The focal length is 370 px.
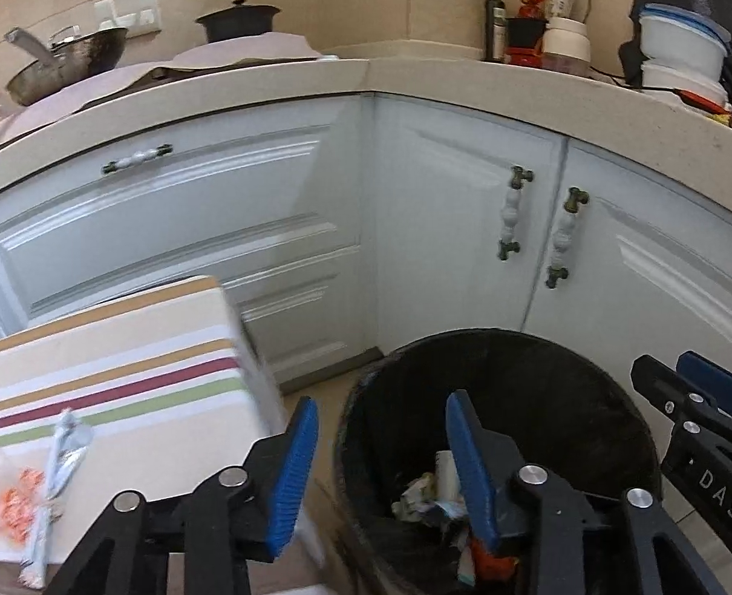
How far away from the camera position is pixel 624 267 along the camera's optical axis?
30.3cm

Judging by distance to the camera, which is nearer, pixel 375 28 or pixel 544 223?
pixel 544 223

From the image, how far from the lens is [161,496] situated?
150 millimetres

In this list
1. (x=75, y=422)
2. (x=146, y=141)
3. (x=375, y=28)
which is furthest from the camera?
(x=375, y=28)

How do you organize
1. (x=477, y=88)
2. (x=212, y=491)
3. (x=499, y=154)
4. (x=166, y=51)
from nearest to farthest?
(x=212, y=491) < (x=477, y=88) < (x=499, y=154) < (x=166, y=51)

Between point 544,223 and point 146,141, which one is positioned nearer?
point 544,223

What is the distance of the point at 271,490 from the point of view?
7.5cm

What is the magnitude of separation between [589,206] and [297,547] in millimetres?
380

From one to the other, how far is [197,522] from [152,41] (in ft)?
3.852

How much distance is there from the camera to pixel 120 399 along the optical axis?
201mm

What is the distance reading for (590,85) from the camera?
243 mm

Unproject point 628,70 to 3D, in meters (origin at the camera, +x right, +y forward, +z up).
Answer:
(0.555, 0.536, 0.501)

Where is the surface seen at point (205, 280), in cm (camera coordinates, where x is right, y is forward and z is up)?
(-14.7, 31.8, 1.6)

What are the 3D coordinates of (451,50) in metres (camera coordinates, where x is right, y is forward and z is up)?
(0.179, 0.664, 0.541)

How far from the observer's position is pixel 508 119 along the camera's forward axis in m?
0.375

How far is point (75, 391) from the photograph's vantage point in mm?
205

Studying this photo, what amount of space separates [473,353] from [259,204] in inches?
18.02

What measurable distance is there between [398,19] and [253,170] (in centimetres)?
45.4

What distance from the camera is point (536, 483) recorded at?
0.224 feet

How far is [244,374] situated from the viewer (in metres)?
0.228

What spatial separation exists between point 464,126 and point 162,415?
469 mm

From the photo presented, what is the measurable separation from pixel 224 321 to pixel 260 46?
1.854ft
